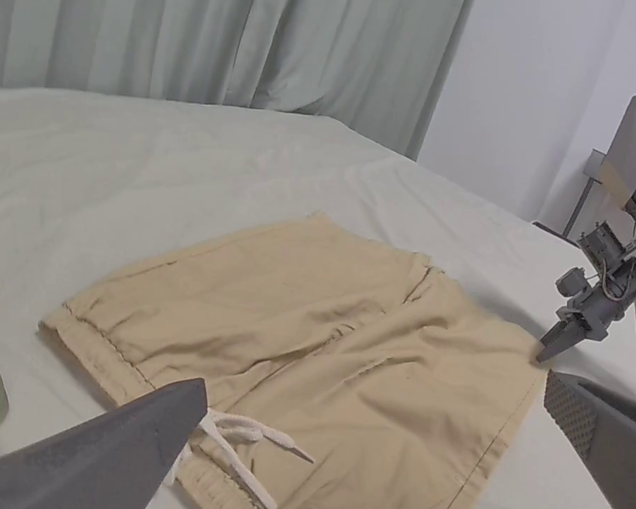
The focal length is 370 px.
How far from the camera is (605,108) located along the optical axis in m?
1.876

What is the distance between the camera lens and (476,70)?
1901mm

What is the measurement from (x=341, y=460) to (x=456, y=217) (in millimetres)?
763

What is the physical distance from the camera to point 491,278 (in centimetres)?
64.1

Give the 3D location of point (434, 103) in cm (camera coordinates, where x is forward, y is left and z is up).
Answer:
(208.9, -72.1, 93.9)

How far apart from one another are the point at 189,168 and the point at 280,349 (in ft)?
1.630

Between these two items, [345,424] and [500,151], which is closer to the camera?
[345,424]

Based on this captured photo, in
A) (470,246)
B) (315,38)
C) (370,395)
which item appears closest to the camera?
(370,395)

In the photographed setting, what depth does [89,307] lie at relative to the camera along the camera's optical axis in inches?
12.51

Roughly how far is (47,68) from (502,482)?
1.334m

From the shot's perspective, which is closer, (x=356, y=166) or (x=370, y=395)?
(x=370, y=395)

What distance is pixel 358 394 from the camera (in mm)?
344

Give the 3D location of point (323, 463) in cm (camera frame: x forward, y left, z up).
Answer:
(26.3, -0.1, -15.9)

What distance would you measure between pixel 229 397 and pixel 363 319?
179 millimetres

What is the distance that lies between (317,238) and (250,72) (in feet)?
3.245

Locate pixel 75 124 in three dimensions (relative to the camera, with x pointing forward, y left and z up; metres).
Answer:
(0.714, 0.550, 0.269)

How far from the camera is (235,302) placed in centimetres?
39.1

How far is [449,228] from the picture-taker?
0.816 metres

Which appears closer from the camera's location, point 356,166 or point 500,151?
point 356,166

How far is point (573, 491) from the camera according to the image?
0.933ft

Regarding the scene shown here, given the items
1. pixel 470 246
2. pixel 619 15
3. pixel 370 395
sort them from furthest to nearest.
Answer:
pixel 619 15, pixel 470 246, pixel 370 395

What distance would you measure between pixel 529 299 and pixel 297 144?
784 millimetres

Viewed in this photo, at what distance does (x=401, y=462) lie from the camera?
290 mm
